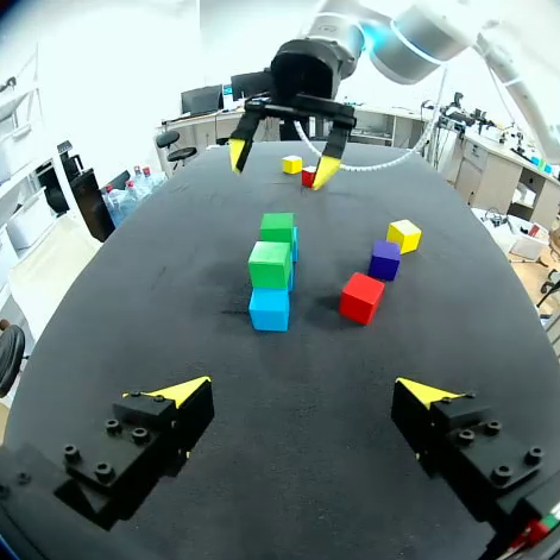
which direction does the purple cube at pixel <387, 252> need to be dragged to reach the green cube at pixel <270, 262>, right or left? Left
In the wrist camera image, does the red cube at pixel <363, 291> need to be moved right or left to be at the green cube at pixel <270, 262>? Left
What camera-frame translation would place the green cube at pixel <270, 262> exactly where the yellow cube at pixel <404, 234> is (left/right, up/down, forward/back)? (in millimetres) Right: 147 millimetres; up: 44 millimetres; forward: 78 millimetres
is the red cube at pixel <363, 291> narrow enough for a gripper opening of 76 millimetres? Yes
